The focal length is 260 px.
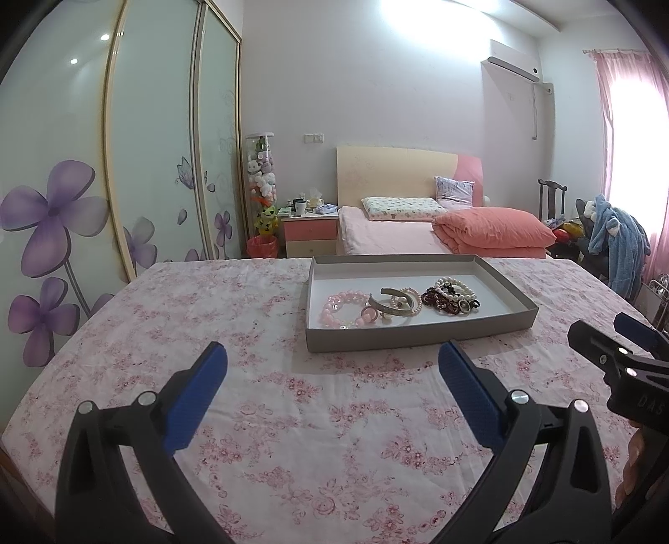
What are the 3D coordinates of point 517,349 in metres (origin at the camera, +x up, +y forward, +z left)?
(-0.099, 0.259, -0.237)

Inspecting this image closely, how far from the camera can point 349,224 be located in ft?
5.97

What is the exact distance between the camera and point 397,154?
6.907 feet

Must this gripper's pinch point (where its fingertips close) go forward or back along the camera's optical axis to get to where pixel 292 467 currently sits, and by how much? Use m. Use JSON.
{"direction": "forward", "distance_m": 0.026}

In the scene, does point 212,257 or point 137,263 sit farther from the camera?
point 212,257

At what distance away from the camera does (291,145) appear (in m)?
2.10

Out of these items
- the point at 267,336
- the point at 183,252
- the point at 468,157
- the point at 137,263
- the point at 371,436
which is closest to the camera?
the point at 371,436

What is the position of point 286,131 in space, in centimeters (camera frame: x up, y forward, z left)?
(127.2, 203.4, 42.2)

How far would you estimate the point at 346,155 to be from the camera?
6.901ft

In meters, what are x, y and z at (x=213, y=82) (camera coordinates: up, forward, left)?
(1.379, 1.330, 0.868)

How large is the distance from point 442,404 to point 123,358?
38.5cm

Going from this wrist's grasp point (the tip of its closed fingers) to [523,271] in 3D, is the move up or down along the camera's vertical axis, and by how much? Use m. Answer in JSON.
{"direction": "up", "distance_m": 0.038}

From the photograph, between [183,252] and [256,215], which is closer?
[183,252]

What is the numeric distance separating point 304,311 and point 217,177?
1701 millimetres

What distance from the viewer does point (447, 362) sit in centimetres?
9.9

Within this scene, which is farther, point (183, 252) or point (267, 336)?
point (183, 252)

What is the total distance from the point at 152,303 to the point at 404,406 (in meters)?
0.42

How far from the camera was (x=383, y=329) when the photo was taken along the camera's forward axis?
26.8cm

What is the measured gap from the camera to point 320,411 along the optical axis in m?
0.21

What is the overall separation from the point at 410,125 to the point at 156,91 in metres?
2.09

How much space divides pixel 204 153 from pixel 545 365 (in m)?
1.84

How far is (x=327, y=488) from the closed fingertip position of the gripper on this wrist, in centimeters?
12.5

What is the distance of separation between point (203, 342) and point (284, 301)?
0.14 metres

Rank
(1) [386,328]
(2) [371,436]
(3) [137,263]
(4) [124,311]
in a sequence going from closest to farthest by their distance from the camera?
(2) [371,436] < (1) [386,328] < (4) [124,311] < (3) [137,263]

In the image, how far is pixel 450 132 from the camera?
2064mm

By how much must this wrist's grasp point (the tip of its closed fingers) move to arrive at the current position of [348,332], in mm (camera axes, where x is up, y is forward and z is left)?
(-28, 138, -16)

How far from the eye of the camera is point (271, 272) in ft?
1.56
